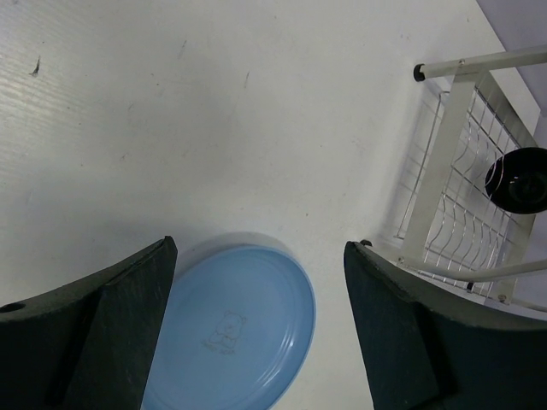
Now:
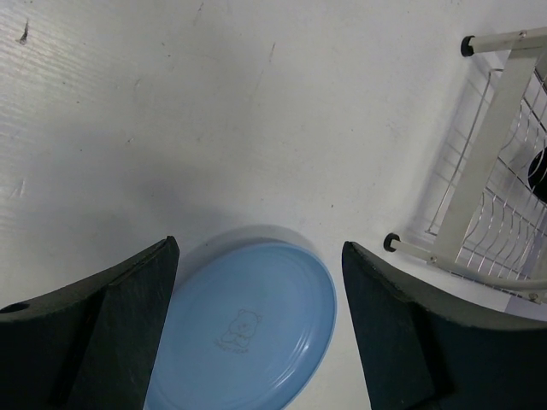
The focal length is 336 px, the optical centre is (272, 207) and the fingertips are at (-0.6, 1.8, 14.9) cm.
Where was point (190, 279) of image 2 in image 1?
[177, 282]
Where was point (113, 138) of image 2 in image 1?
[109, 155]
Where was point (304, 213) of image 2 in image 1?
[282, 221]
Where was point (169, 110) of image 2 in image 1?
[158, 130]
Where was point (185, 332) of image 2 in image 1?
[174, 333]
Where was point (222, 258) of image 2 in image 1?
[206, 262]
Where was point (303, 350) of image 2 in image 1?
[288, 350]
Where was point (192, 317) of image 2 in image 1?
[181, 318]
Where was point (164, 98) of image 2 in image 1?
[154, 120]
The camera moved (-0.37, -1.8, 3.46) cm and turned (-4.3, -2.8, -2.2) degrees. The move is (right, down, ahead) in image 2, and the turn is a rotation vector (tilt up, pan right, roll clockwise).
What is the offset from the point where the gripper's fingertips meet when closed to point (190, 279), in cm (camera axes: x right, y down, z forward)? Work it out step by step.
Match in image 1: (177, 282)
Lens distortion: small
Without the rotation = (177, 282) rotated by (4.3, 2.8, 2.2) degrees = (193, 252)
Parallax in y = 252 - 279 = -27 px
Pixels from centre = 252 - 207 = 45 px
Depth = (focal length · move down - pixels from centre · move ahead) / parallax = (336 · (-1.8) - 45 · 3.46) / (-27) = (-604.8 - 155.7) / (-27) = -760.5 / (-27) = 28.2 cm
Right of the camera = (x - centre x) · depth / focal length = (190 - 272) · 28.2 / 336 = -6.9 cm
Down from the camera = (y - centre y) · depth / focal length = (279 - 207) · 28.2 / 336 = 6.0 cm
From the fingertips = (right, down, depth) - fingertips = (-6.9, 6.0, 28.2) - (-0.6, 1.8, 14.9) = (-6.3, 4.2, 13.3) cm
Would closing now pinch that exact spot? no
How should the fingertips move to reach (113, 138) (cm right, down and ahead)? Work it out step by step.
Match in image 1: (109, 155)
Lens distortion: small
Without the rotation = (109, 155) rotated by (4.3, 2.8, 2.2) degrees = (129, 124)
Parallax in x = 129 - 113 = 16 px
Pixels from centre = 129 - 272 = -143 px
Depth = (focal length · move right - pixels from centre · move ahead) / parallax = (336 · (-0.37) - (-143) · 3.46) / 16 = (-124.32 - (-494.78)) / 16 = 370.46 / 16 = 23.2 cm
Right of the camera = (x - centre x) · depth / focal length = (113 - 272) · 23.2 / 336 = -11.0 cm
Down from the camera = (y - centre y) · depth / focal length = (138 - 207) · 23.2 / 336 = -4.8 cm
From the fingertips = (right, down, depth) - fingertips = (-11.0, -4.8, 23.2) - (-0.6, 1.8, 14.9) = (-10.4, -6.6, 8.3) cm
Would closing now pinch that exact spot? no
